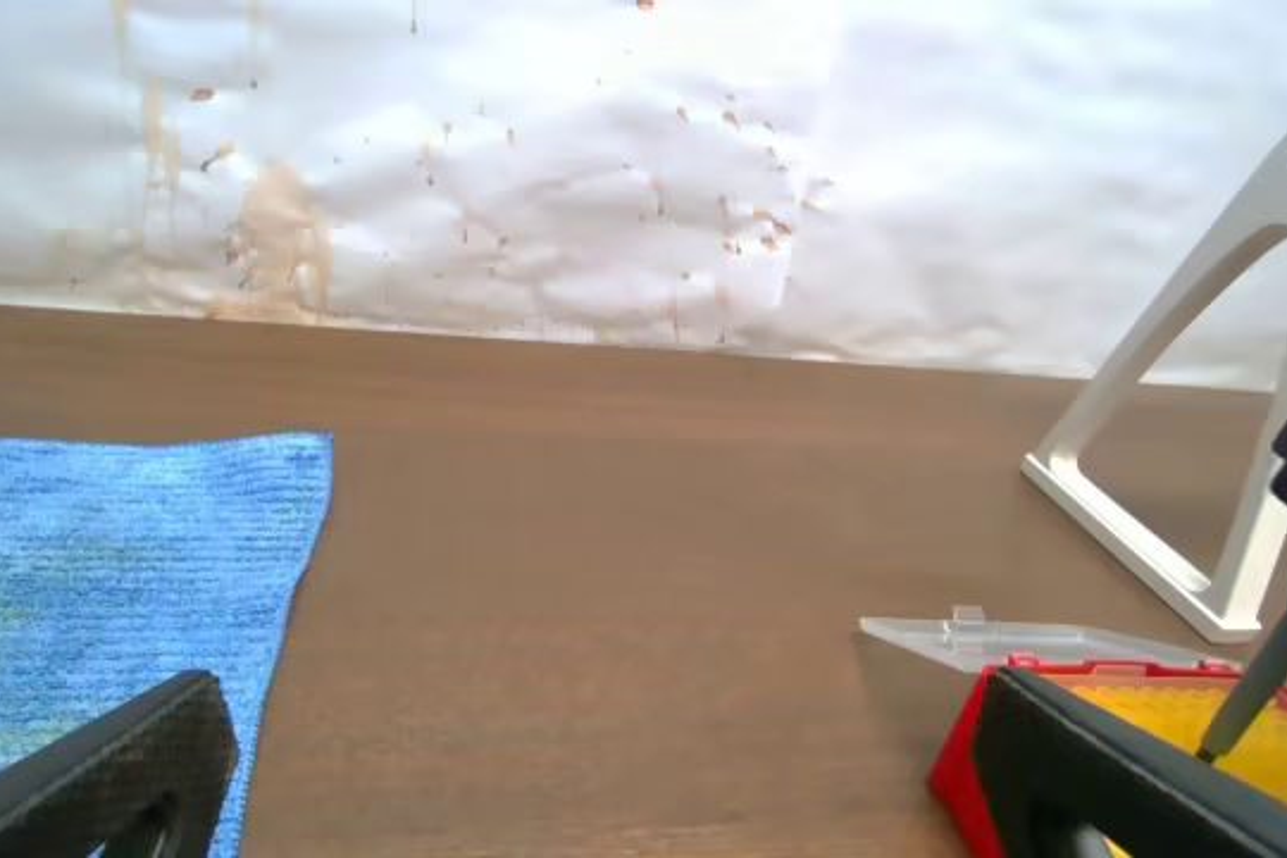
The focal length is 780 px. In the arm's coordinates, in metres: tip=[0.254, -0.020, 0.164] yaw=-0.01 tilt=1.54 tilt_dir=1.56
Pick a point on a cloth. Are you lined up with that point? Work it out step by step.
Cloth: pixel (44, 594)
Spot straight below the gripper: below the image
Gap right in the image: about -0.213 m
Gap up in the image: about 0.163 m
Image right, in the arm's axes = (cos(yaw), sin(yaw)) = (cos(-0.01), sin(-0.01)) = (1.000, -0.010)
Image up, in the arm's axes = (-sin(yaw), cos(yaw)) = (0.010, 1.000)
Move = gap right * image right + gap up * image up = -0.213 * (1.000, -0.010) + 0.163 * (0.010, 1.000) = (-0.211, 0.165) m
Goal = tip + move = (0.254, -0.020) + (-0.211, 0.165) = (0.043, 0.145) m
Length of the move = sqrt((-0.211)^2 + 0.165^2) = 0.268 m
Lined up (within 0.02 m)? 0.268 >= 0.02, so no
